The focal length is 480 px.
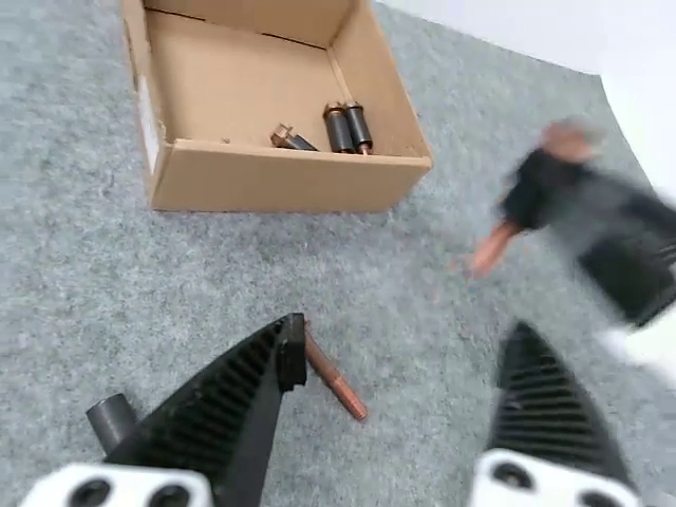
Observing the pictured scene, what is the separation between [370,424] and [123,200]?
0.206m

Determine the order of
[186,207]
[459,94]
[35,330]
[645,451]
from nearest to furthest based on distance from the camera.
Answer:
1. [35,330]
2. [186,207]
3. [645,451]
4. [459,94]

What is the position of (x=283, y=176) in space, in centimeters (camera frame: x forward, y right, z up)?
(29.7, -2.6, 4.3)

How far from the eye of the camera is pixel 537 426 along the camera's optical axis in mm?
90

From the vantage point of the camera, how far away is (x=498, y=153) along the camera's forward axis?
0.490 meters

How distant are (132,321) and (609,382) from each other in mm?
370

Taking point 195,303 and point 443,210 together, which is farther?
point 443,210

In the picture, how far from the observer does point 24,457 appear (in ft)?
0.721

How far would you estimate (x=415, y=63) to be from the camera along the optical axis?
0.514 m

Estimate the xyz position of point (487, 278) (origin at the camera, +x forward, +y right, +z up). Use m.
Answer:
(0.398, 0.134, -0.027)

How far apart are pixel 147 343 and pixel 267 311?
0.074 metres

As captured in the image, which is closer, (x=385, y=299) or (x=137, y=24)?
(x=137, y=24)

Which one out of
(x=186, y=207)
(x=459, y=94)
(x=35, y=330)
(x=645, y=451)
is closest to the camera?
(x=35, y=330)

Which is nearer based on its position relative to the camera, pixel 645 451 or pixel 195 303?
pixel 195 303

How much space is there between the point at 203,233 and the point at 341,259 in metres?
0.099

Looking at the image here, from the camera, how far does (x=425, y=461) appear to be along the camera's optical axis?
29.5 centimetres

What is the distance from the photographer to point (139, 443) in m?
0.084

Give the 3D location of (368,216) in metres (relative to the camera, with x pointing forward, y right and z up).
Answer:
(0.377, 0.034, 0.023)

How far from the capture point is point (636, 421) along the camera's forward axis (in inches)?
15.08

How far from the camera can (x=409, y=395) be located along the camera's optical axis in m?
0.314

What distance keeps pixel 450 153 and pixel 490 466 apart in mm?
414

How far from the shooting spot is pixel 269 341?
0.120 meters

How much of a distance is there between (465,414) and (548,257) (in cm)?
19.5
